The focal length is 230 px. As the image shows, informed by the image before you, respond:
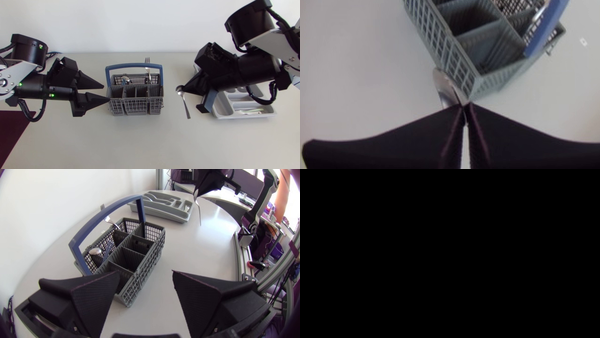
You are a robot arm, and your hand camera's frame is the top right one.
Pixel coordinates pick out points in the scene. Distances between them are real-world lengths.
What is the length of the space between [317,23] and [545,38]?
0.377 metres

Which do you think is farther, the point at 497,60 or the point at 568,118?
the point at 568,118

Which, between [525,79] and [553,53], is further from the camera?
[553,53]

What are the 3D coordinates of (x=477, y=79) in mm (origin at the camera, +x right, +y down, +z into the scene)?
(30, -5, 252)

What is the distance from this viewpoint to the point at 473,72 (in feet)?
0.815

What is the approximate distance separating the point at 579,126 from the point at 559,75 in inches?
4.00

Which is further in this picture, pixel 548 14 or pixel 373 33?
pixel 373 33

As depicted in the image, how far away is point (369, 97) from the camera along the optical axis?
0.331 m

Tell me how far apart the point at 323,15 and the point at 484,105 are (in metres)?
0.330

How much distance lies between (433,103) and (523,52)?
0.504ft

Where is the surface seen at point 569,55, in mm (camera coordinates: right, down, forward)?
(236, -52, 410)

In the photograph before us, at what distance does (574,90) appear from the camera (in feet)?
1.248

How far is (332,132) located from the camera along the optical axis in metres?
0.303

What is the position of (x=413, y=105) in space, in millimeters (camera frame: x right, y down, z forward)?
(-54, 32, 336)

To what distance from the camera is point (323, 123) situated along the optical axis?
12.03 inches

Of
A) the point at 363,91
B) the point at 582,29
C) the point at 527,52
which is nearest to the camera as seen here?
the point at 527,52

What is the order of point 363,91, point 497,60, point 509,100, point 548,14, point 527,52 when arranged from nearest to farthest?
point 548,14, point 527,52, point 497,60, point 363,91, point 509,100

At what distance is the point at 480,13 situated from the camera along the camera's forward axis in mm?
309

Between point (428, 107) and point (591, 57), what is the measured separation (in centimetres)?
34.7

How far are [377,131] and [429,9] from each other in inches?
7.23

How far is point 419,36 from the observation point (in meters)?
0.378

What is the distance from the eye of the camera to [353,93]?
0.329 meters

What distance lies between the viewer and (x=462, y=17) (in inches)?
12.39
